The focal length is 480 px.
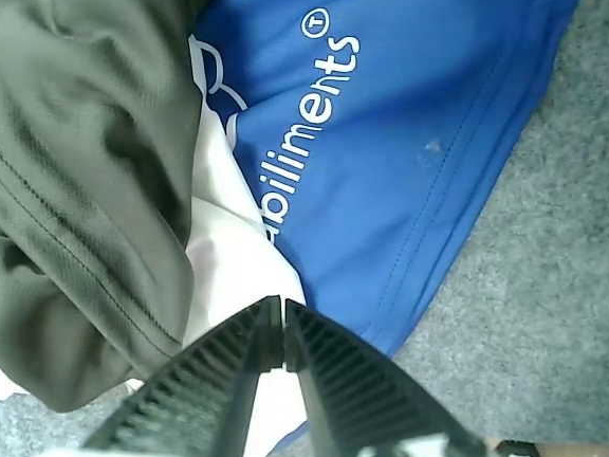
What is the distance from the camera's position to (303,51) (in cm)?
20.3

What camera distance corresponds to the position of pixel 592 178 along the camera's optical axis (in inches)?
8.00

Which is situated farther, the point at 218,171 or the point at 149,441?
the point at 218,171

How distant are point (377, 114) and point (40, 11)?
0.433ft

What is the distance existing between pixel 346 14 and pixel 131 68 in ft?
0.288

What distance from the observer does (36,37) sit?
162mm

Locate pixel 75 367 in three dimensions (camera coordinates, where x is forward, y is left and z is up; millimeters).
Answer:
(206, 98, -59)

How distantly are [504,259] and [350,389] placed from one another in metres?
0.147

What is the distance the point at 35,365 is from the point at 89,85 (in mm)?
111

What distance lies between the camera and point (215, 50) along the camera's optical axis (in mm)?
211

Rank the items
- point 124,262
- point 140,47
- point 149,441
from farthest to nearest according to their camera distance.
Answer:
point 124,262 > point 140,47 > point 149,441

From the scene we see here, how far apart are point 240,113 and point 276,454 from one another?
0.178 m

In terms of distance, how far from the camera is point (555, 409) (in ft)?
0.734

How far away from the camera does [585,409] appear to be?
22.2 centimetres

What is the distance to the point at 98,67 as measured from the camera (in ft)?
0.528

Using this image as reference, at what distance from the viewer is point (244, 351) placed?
0.351ft

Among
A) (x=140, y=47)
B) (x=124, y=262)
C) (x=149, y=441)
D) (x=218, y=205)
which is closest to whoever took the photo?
(x=149, y=441)

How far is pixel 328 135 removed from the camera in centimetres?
20.9

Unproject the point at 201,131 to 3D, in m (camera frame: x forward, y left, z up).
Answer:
(0.192, 0.041, 0.039)

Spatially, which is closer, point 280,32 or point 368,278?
point 280,32

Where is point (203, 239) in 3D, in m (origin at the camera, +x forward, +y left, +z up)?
(0.214, 0.045, -0.005)

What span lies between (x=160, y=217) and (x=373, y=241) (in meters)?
0.095

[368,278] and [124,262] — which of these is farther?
[368,278]
